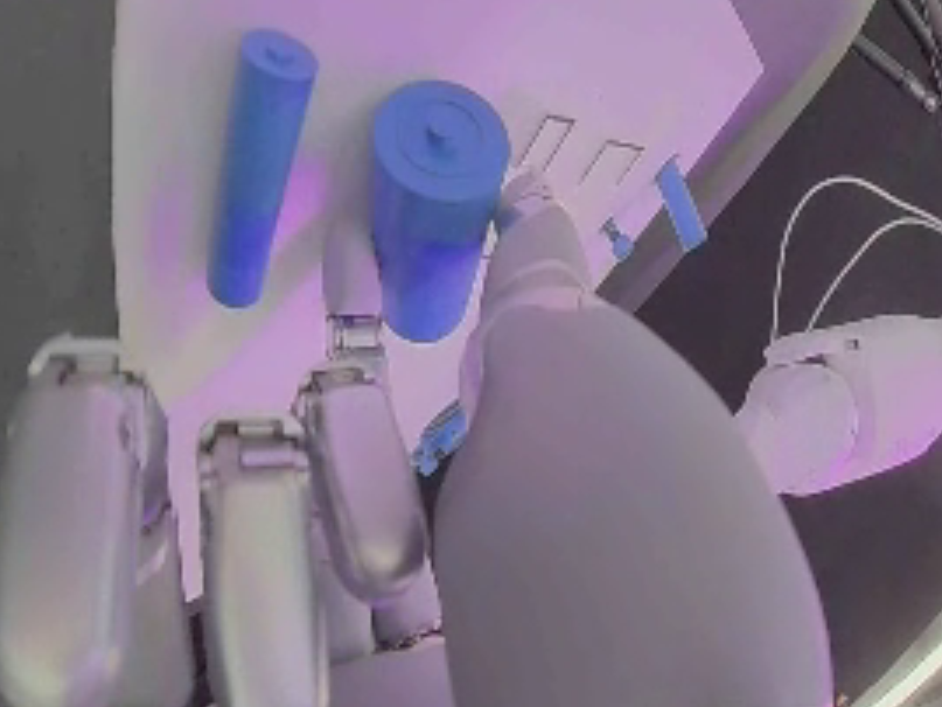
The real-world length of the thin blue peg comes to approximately 5 centimetres.
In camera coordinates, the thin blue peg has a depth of 8 centimetres.
